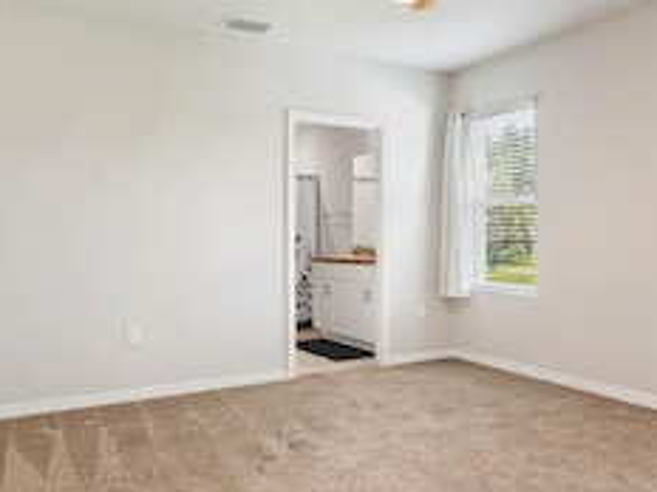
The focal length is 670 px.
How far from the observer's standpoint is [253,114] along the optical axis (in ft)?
16.9

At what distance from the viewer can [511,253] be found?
17.8 feet

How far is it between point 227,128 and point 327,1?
1.30 metres

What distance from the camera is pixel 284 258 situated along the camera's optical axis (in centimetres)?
525

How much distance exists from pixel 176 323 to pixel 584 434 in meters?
2.87

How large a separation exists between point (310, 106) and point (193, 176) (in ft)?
3.47

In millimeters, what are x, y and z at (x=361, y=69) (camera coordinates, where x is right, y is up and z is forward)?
(340, 1463, 5558)

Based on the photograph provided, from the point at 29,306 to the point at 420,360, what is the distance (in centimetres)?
296

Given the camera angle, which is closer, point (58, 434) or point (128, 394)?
point (58, 434)

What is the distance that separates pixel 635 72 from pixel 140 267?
141 inches

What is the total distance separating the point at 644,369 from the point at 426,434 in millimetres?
1549

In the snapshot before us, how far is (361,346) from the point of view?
6.44 meters

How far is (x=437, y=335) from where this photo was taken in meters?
5.95

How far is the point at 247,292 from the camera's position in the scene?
5182 mm

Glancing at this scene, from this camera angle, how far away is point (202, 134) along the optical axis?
5018mm

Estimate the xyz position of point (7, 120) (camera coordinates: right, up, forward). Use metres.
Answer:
(-1.87, 0.77, 4.52)

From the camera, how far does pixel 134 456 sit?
11.9ft

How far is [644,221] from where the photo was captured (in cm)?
406

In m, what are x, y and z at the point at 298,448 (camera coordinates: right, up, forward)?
(-0.10, -1.07, 3.63)
